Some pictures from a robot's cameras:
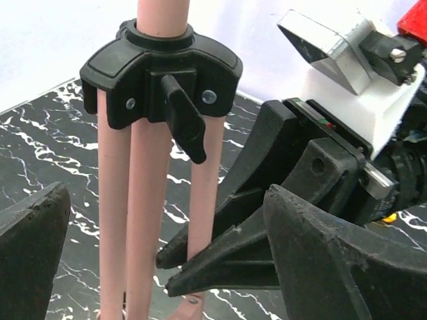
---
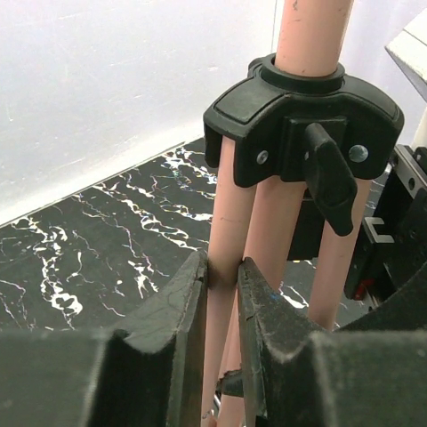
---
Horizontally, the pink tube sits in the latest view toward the right.
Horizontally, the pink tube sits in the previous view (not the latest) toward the left.
